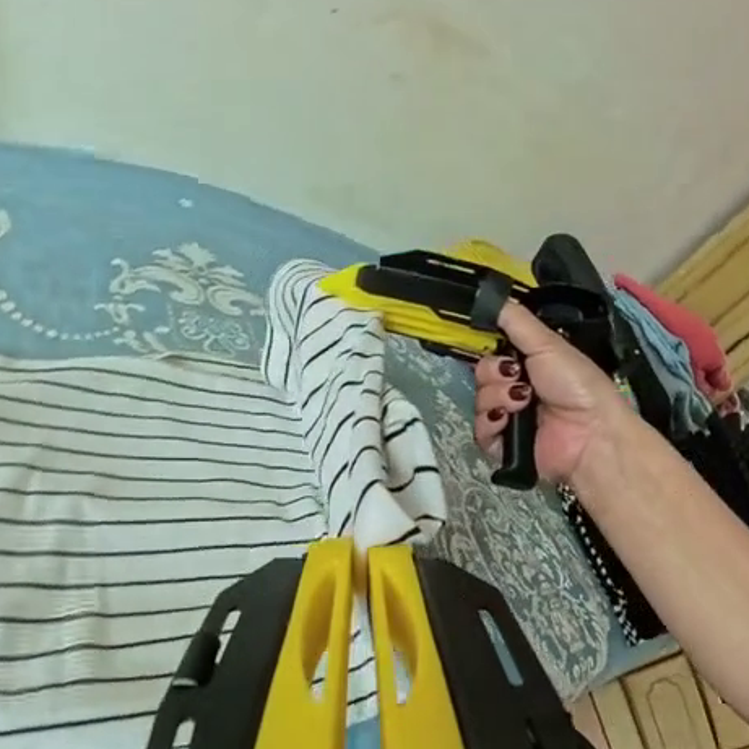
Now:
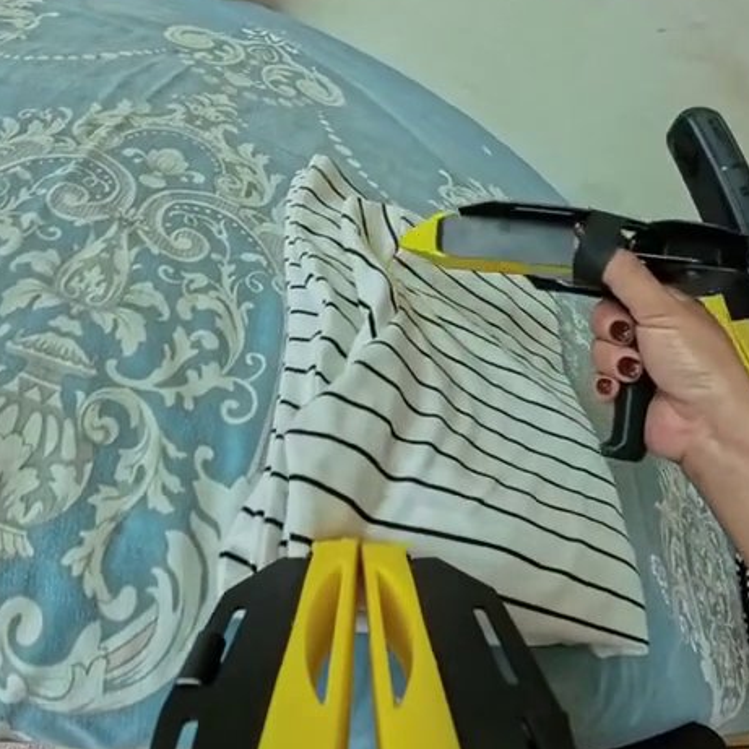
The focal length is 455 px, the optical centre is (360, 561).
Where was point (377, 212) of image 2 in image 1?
[17, 372]
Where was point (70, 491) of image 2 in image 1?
out of view
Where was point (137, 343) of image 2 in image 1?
out of view
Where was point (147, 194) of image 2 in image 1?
out of view
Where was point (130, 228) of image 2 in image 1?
out of view
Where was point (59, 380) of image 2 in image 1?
out of view
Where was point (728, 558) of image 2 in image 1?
[547, 514]
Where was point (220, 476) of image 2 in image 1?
out of view
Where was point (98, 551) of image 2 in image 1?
out of view
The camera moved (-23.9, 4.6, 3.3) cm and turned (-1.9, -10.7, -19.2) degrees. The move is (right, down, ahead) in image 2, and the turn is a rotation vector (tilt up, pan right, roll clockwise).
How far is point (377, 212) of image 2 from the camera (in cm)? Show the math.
Same point in image 1: (17, 372)
Lens distortion: too large to triangulate
Depth by eye ≈ 41.1 cm
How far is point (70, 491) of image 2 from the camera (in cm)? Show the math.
Same point in image 1: out of view, so can't triangulate
Depth by eye ≈ 22.2 cm
